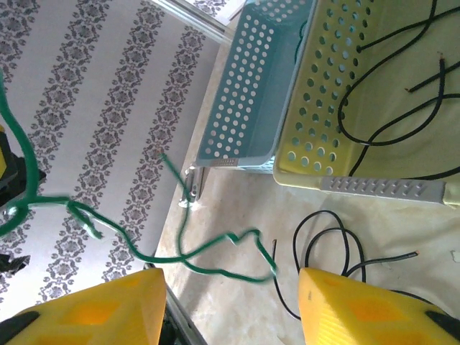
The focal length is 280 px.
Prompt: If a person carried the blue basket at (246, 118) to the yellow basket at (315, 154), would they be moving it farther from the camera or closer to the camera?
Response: closer

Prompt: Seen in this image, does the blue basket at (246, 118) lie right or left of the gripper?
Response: right

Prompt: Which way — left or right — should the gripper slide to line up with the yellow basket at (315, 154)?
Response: right

